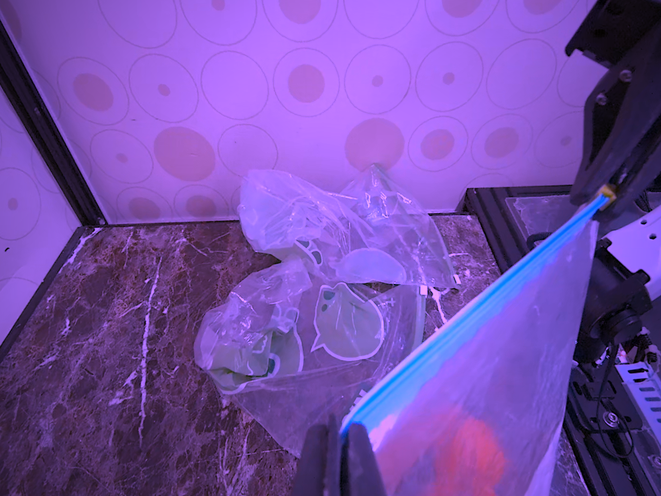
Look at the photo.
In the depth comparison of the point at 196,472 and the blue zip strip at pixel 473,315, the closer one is the blue zip strip at pixel 473,315.
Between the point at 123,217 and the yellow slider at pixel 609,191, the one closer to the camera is the yellow slider at pixel 609,191.
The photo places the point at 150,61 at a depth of 56.7 cm.
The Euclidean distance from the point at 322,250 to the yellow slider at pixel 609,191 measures 39.1 cm.
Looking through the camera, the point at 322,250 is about 53.9 cm away.
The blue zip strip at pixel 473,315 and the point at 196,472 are 41.5 cm apart.
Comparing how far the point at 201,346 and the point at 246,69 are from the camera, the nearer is the point at 201,346.
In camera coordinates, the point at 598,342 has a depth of 43.5 cm.
